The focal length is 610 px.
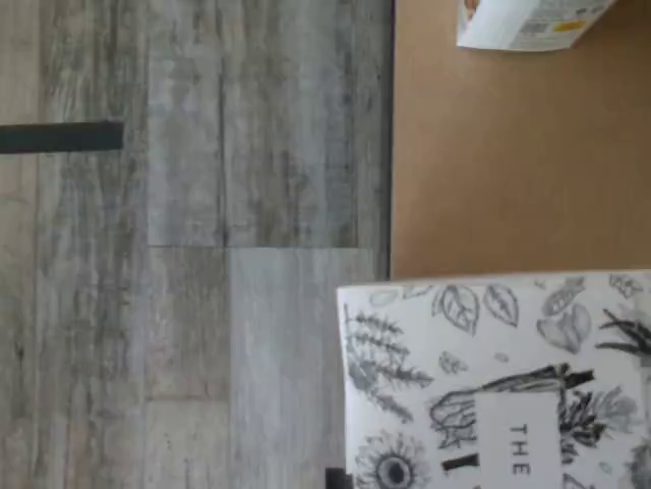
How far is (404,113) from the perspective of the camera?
320 millimetres

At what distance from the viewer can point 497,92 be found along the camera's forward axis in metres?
0.318

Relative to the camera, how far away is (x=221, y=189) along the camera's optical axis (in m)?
0.394

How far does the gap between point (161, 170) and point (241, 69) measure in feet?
0.272

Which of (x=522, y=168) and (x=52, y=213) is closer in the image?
(x=522, y=168)

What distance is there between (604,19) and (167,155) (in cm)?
26.4

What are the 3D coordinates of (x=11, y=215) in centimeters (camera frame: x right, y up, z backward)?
(-20.7, 2.6, -39.7)

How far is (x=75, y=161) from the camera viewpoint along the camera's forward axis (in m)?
0.396

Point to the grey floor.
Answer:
(203, 255)

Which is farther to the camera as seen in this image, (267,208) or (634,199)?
(267,208)

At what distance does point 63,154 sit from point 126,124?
0.045 metres

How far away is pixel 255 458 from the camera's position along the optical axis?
0.389 metres

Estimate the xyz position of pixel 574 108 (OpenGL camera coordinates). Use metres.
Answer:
(0.123, 0.075, -0.317)

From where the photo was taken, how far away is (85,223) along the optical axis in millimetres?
395

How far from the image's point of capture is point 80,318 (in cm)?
39.3

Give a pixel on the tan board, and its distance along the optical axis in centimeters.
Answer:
(488, 162), 31.7 centimeters

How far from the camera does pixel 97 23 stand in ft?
1.308

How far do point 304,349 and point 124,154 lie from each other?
0.170m

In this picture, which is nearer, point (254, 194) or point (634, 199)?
point (634, 199)
